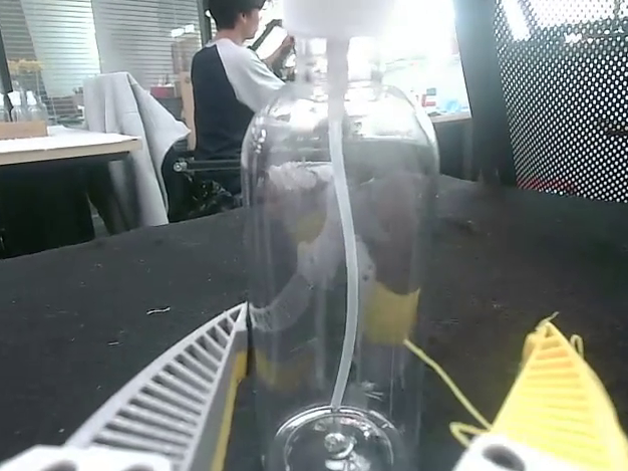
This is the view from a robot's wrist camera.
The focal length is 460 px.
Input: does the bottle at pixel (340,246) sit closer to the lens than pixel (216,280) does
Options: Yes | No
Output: Yes
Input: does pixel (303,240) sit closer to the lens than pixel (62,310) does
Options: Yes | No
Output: Yes
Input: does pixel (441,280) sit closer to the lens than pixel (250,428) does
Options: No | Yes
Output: No
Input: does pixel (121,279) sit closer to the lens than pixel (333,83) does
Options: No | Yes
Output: No
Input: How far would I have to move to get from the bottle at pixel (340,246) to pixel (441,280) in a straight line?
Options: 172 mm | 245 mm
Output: 172 mm
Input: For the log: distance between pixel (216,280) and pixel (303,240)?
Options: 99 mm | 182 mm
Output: 182 mm
